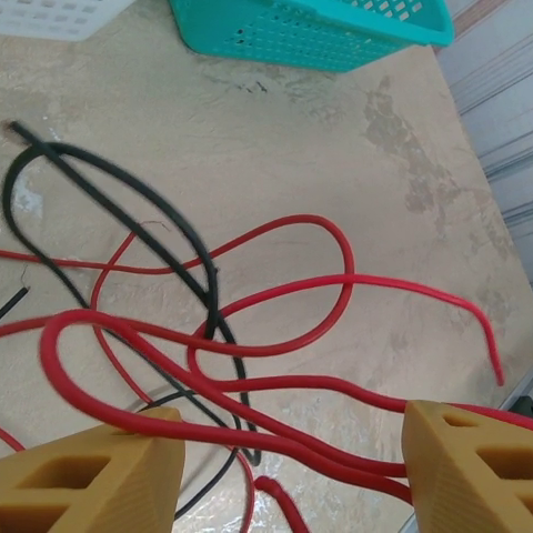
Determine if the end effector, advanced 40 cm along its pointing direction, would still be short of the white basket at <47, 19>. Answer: No.
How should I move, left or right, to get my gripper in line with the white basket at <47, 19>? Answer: left
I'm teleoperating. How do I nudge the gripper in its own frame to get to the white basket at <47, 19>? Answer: 13.1 cm left / 8.9 cm up / 19.6 cm forward.
